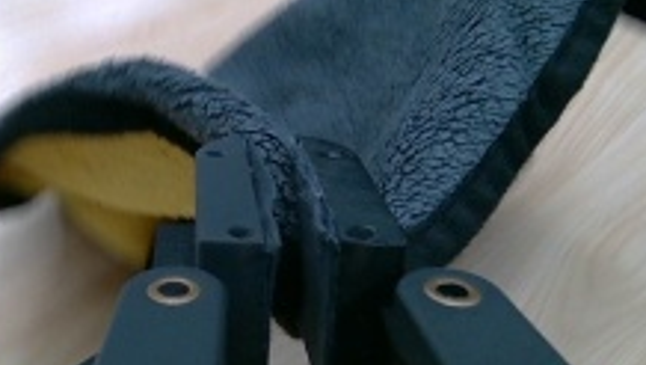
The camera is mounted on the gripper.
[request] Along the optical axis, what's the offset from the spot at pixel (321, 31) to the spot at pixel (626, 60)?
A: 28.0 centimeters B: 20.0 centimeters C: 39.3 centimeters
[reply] A
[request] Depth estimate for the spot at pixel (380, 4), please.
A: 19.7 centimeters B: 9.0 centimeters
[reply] A
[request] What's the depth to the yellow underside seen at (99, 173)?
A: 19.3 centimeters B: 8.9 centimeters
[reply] A
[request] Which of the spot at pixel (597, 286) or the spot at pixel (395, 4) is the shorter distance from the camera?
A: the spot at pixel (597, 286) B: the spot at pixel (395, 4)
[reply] B
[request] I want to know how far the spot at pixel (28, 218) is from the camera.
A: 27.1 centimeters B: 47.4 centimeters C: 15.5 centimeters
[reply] A
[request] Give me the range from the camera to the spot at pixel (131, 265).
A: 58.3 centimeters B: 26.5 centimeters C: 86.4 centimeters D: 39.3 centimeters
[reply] B
